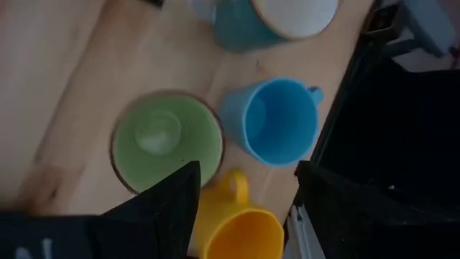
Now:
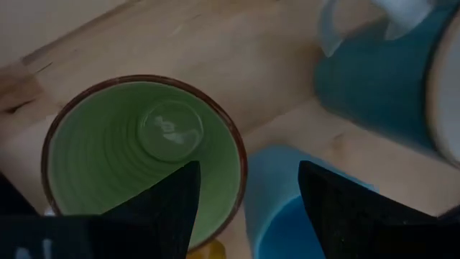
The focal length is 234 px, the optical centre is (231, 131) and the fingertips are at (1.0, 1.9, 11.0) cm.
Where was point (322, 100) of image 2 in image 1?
[230, 49]
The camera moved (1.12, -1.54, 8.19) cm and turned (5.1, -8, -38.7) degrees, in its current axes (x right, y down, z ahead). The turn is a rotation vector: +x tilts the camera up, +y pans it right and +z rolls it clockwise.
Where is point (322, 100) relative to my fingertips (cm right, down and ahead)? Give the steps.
Same point in image 1: (230, 49)
Lens distortion: small
Without the rotation = (230, 49) rotated by (-5.1, 8, 38.7) degrees = (305, 96)
Parallax in x = 305 − 322 = -17 px
Pixels from centre = 305 − 231 = 74 px
Depth = (focal length × move right − pixels from centre × move ahead) / parallax = (234 × 1.12 − 74 × 8.19) / (-17) = (262.08 − 606.06) / (-17) = -343.98 / (-17) = 20.2 cm
Right of the camera = (x − centre x) × depth / focal length = (322 − 231) × 20.2 / 234 = 7.9 cm
Down from the camera = (y − centre y) × depth / focal length = (100 − 131) × 20.2 / 234 = -2.7 cm
Offset = (right, down, depth) − fingertips = (7.9, -2.7, 20.2) − (1.0, 1.9, 11.0) = (6.9, -4.6, 9.2) cm
Between the fingers? no
